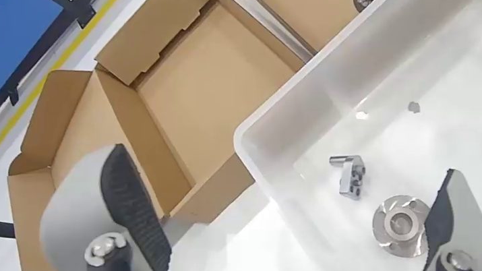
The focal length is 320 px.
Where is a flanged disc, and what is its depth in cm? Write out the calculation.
Position in the image: (398, 224)
Edge pixels: (396, 256), (403, 195)
Apparent size = sqrt((403 - 396)^2 + (256 - 195)^2) = 61 px
Physical size: about 5.5 cm
Depth = focal length * physical size / apparent size = 320 * 5.5 / 61 = 28.9 cm
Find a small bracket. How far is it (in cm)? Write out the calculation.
Position in the image: (350, 176)
Edge pixels: (347, 155), (347, 196)
Apparent size = 196 - 155 = 41 px
Physical size: about 4.0 cm
Depth = focal length * physical size / apparent size = 320 * 4.0 / 41 = 31.2 cm
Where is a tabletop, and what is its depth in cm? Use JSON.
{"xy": [247, 270], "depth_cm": 35.7}
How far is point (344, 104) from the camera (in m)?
0.350
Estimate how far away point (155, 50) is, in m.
0.517
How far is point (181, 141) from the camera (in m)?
0.450
